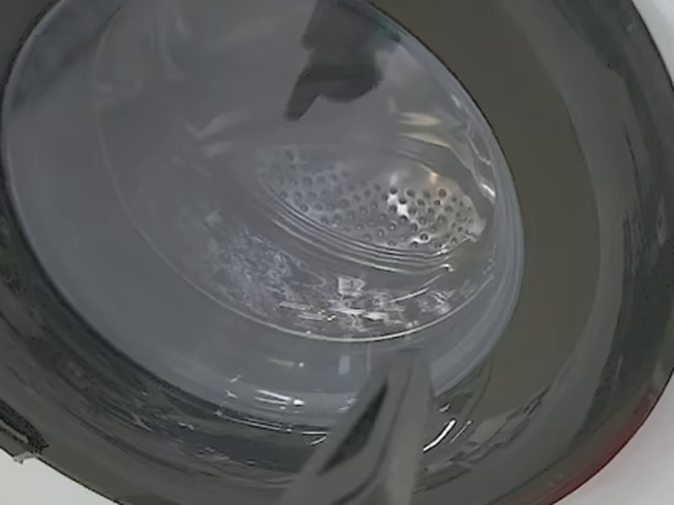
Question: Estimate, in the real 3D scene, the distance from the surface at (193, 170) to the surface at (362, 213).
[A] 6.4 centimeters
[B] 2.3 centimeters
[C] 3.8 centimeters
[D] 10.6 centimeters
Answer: [D]

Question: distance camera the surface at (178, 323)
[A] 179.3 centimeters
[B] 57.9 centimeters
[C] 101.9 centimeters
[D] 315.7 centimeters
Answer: [B]

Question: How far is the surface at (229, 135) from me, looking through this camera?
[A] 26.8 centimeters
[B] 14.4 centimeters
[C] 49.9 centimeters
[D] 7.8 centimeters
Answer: [C]

